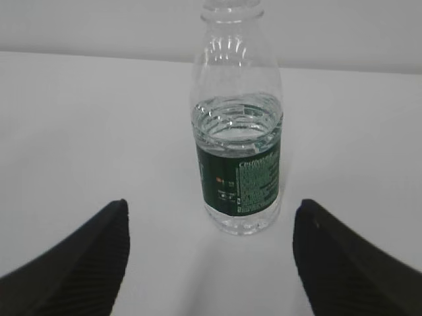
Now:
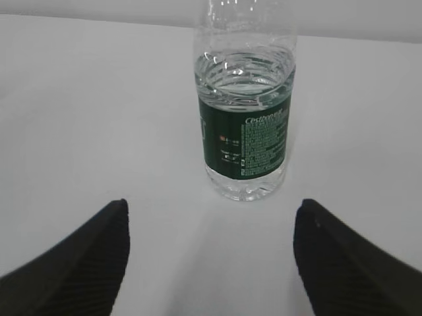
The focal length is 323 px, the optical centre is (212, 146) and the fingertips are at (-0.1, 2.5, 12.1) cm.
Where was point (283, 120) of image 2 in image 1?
[274, 162]
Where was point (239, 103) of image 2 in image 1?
[232, 149]
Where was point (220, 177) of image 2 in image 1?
[218, 214]
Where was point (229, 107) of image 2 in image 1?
[223, 153]
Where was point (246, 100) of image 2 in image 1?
[239, 146]
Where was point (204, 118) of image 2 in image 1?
[202, 162]
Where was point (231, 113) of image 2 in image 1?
[226, 158]
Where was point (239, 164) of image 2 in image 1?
[236, 202]
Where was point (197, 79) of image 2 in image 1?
[194, 127]
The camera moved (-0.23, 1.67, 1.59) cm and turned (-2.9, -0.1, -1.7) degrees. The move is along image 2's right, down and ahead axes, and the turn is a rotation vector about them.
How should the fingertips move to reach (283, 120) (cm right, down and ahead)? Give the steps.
Same point in image 1: (274, 162)
Lens distortion: small
Corrected for the turn = (274, 162) rotated by (2.9, 0.1, 1.7) degrees = (274, 147)
Parallax in y = 147 - 120 = 27 px
Pixels from centre = 147 - 146 = 1 px
Depth = (focal length · move down - pixels from centre · move ahead) / parallax = (323 · 1.67 - 1 · 1.59) / 27 = (539.41 - 1.59) / 27 = 537.82 / 27 = 19.9 cm
Right of the camera = (x - centre x) · depth / focal length = (283 - 212) · 19.9 / 323 = 4.4 cm
Down from the camera = (y - centre y) · depth / focal length = (120 - 146) · 19.9 / 323 = -1.6 cm
Offset = (right, down, depth) - fingertips = (4.4, -1.6, 19.9) - (-0.1, 2.5, 12.1) = (4.5, -4.1, 7.8) cm
Between the fingers? no
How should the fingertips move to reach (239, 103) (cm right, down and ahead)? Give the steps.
Same point in image 1: (232, 149)
Lens distortion: small
Corrected for the turn = (232, 149) rotated by (2.9, 0.1, 1.7) degrees = (233, 133)
Parallax in y = 133 - 103 = 30 px
Pixels from centre = 133 - 146 = -13 px
Depth = (focal length · move down - pixels from centre · move ahead) / parallax = (323 · 1.67 - (-13) · 1.59) / 30 = (539.41 - (-20.67)) / 30 = 560.08 / 30 = 18.7 cm
Right of the camera = (x - centre x) · depth / focal length = (239 - 212) · 18.7 / 323 = 1.6 cm
Down from the camera = (y - centre y) · depth / focal length = (103 - 146) · 18.7 / 323 = -2.5 cm
Offset = (right, down, depth) - fingertips = (1.6, -2.5, 18.7) - (-0.1, 2.5, 12.1) = (1.7, -5.0, 6.6) cm
Between the fingers? no
